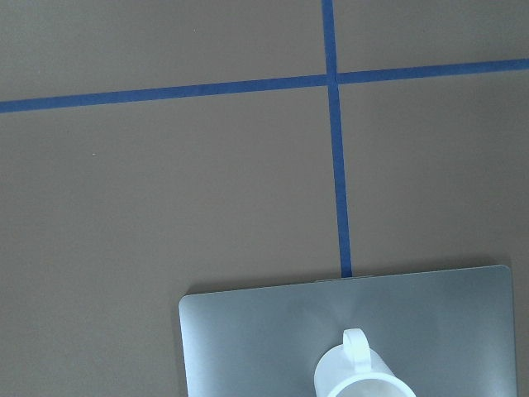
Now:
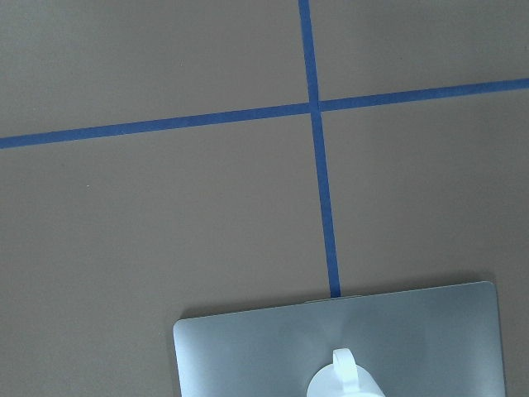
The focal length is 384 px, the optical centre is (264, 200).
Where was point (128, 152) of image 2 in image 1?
[136, 120]
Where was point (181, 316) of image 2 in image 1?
[187, 291]
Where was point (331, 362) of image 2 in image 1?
[340, 343]
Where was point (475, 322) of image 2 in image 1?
[489, 307]
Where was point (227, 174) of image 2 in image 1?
[239, 147]
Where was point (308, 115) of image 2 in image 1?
[325, 87]
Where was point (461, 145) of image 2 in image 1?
[482, 124]
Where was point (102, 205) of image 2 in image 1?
[108, 175]
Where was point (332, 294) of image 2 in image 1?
[343, 274]
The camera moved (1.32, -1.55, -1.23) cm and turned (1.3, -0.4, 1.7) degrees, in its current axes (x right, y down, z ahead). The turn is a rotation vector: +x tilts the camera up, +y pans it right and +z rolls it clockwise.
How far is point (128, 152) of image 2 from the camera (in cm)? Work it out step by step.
In image 1: (136, 120)
Lens distortion: small
Corrected for the turn = (136, 120) rotated by (-1.3, 0.4, -1.7) degrees = (137, 133)
Disparity in y = 133 − 152 = -19 px
Pixels from centre = 133 − 200 = -67 px
Depth = (focal length × move down − pixels from centre × move ahead) ÷ disparity = (384 × (-1.55) − (-67) × (-1.23)) ÷ (-19) = (-595.2 − 82.41) ÷ (-19) = -677.61 ÷ (-19) = 35.7 cm
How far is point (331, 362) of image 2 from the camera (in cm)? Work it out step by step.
In image 1: (340, 343)
Lens distortion: small
Corrected for the turn = (340, 343) rotated by (-1.3, 0.4, -1.7) degrees = (348, 351)
Disparity in x = 348 − 331 = 17 px
Pixels from centre = 348 − 264 = 84 px
Depth = (focal length × move right − pixels from centre × move ahead) ÷ disparity = (384 × 1.32 − 84 × (-1.23)) ÷ 17 = (506.88 − (-103.32)) ÷ 17 = 610.2 ÷ 17 = 35.9 cm
